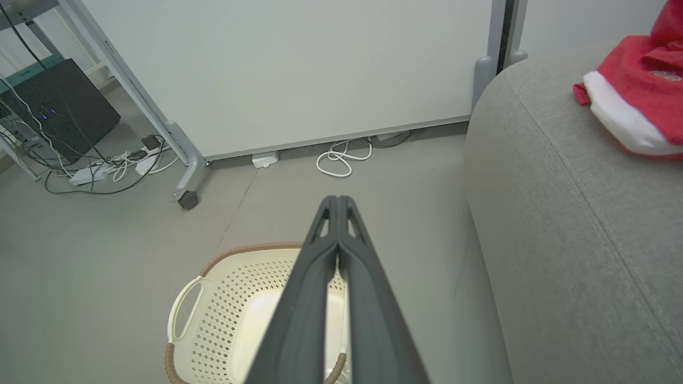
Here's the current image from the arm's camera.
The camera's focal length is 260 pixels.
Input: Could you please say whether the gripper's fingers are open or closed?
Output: The gripper's fingers look closed, with their tips together.
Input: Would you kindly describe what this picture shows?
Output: A gripper points down over a cream basket on a grey floor, with a white panel on a wheeled frame, some cables, and grey upholstered furniture holding a red and white fabric item.
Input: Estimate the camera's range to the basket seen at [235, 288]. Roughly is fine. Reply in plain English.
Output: The camera is 54 centimetres from the basket seen at [235, 288].
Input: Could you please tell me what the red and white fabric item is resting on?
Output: The red and white fabric item is on the grey upholstered furniture.
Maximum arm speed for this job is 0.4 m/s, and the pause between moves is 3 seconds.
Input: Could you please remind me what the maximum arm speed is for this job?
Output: The maximum arm speed for this job is 0.4 m/s.
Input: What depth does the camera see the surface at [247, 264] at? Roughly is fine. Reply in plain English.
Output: It's about 52 centimetres away.
